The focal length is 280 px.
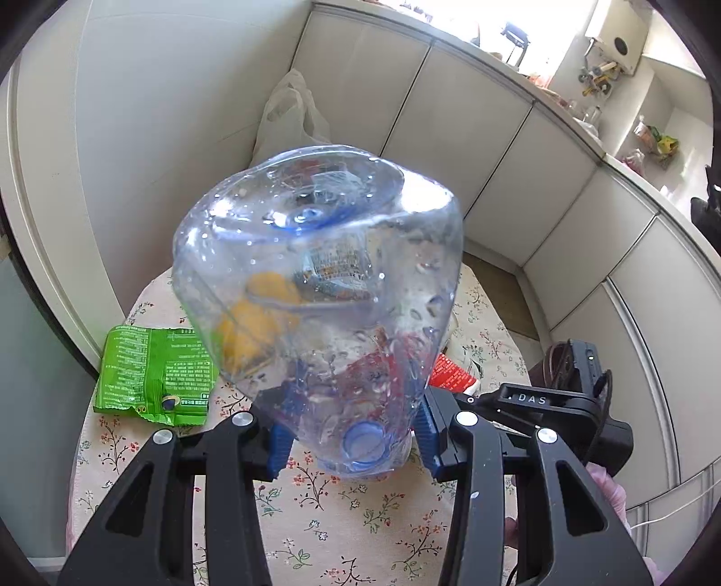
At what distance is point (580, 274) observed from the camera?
78.5 cm

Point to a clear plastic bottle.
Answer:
[315, 288]

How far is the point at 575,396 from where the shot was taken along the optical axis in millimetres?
134

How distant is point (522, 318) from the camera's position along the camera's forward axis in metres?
1.015

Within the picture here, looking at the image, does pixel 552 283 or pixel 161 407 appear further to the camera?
pixel 552 283

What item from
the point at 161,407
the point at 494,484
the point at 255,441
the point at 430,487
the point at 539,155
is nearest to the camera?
the point at 494,484

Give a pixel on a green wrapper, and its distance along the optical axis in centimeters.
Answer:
(152,374), 21.2 centimeters

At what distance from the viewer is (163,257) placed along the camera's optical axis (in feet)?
1.659

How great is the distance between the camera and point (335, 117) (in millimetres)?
806

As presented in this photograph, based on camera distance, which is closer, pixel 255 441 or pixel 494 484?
pixel 494 484

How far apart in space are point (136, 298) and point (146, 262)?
7.7 cm

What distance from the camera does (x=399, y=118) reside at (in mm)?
787

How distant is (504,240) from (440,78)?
0.727 m

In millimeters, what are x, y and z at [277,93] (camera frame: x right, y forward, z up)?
(-231, 636, 610)

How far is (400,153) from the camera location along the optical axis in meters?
0.881

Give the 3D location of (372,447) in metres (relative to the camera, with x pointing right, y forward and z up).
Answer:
(0.005, 0.079, -0.047)

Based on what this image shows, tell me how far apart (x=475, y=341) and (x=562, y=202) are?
3.048ft

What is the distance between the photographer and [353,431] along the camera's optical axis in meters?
0.075

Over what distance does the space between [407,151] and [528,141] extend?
1.534 ft
